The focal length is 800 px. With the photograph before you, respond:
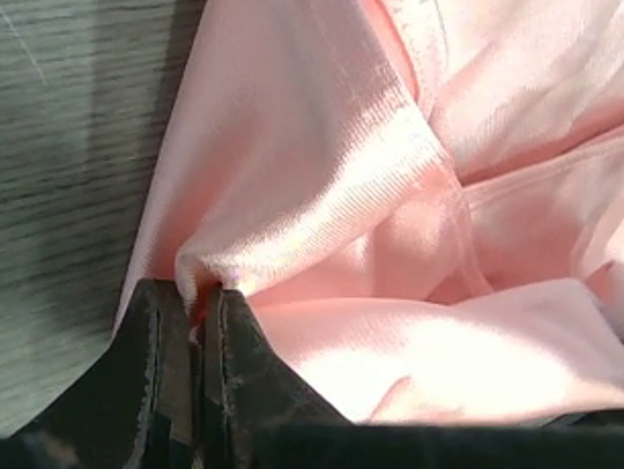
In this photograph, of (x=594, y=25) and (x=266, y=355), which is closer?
(x=266, y=355)

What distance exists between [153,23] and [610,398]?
17.5 cm

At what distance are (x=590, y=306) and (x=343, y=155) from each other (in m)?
0.14

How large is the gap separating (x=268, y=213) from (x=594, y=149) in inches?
5.11

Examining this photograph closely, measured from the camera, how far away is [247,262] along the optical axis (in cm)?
14.6

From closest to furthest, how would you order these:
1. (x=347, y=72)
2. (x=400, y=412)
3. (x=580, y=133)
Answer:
(x=347, y=72)
(x=400, y=412)
(x=580, y=133)

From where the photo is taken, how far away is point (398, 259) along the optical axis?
8.10 inches

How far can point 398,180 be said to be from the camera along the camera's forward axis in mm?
150

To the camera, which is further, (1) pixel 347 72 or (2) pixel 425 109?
(2) pixel 425 109

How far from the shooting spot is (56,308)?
148 millimetres

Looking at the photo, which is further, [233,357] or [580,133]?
[580,133]

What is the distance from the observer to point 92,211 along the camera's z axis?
0.14 meters

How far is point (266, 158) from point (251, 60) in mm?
18

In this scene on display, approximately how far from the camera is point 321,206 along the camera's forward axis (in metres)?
0.14

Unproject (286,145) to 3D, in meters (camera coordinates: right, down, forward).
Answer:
(-0.005, -0.016, 0.143)

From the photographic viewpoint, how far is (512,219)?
9.20 inches

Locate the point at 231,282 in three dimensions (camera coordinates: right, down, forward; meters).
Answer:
(-0.015, 0.009, 0.147)

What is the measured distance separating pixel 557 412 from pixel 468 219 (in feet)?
0.20

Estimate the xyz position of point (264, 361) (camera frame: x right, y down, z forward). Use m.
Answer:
(-0.006, 0.016, 0.102)

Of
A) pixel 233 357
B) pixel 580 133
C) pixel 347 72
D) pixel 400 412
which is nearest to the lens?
pixel 233 357

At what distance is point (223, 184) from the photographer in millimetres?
144

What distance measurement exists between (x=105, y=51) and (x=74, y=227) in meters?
0.03

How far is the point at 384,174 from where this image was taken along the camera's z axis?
147 millimetres
